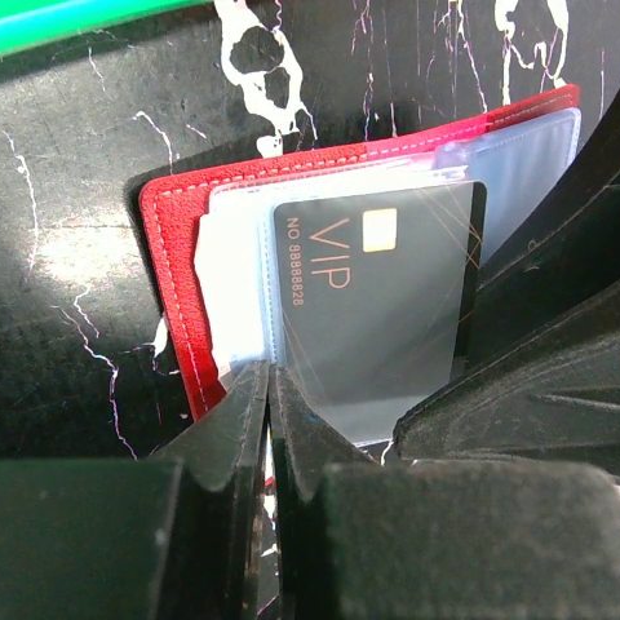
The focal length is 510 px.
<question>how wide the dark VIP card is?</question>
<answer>The width across the dark VIP card works out to 5.5 cm.</answer>
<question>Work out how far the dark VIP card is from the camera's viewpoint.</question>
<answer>Along the camera's viewing axis, the dark VIP card is 13.6 cm out.</answer>
